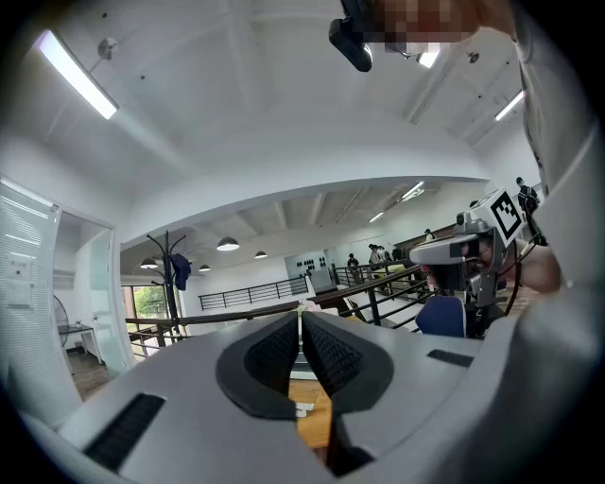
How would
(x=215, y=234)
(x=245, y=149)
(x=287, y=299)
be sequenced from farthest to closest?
(x=287, y=299)
(x=215, y=234)
(x=245, y=149)

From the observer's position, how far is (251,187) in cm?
145.6

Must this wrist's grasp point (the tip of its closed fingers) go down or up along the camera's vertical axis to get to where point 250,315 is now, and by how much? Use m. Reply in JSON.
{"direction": "down", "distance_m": 0.652}

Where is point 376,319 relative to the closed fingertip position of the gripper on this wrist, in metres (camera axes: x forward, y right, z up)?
(1.142, 0.770, -0.729)

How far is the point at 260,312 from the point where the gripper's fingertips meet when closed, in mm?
1365

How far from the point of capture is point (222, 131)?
5.304ft

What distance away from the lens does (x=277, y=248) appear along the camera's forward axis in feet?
20.746

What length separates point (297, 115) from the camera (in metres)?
1.601

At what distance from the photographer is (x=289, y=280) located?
6183 millimetres

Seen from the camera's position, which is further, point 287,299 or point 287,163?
point 287,299

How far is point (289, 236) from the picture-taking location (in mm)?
6419

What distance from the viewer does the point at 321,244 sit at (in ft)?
21.039

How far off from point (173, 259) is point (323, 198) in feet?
14.629

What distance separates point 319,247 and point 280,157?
16.854ft

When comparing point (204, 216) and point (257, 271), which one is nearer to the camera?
point (204, 216)

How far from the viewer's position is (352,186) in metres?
1.661

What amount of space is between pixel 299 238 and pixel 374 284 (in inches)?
204.45

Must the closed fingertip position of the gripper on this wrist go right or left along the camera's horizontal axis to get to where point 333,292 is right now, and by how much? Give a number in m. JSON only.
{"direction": "right", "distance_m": 0.321}

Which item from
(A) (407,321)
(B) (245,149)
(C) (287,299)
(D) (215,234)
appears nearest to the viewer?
(A) (407,321)

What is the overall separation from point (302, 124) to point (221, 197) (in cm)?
142.3

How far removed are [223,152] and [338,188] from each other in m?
1.580

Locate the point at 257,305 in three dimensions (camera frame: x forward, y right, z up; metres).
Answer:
(6.020, -1.949, -2.878)

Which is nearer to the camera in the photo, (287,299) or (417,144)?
(417,144)

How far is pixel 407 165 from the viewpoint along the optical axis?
1.609 meters

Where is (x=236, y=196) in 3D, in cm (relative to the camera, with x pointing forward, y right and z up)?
(143.4, -69.2, 50.7)

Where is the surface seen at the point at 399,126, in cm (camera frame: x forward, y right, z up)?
(167.0, 162.9, 192.4)

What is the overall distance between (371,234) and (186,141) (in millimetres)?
7284
